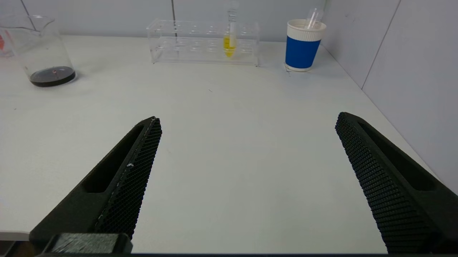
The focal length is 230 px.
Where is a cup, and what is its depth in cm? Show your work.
Location: (304, 38)
Opposite edges: (303, 71), (307, 20)
Apparent size = sqrt((307 - 303)^2 + (71 - 20)^2) = 51 px
True size: about 10.9 cm
Depth = focal length * true size / apparent size = 230 * 10.9 / 51 = 49.2 cm
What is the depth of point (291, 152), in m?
0.311
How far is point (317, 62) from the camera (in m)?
0.549
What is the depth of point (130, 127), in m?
0.339
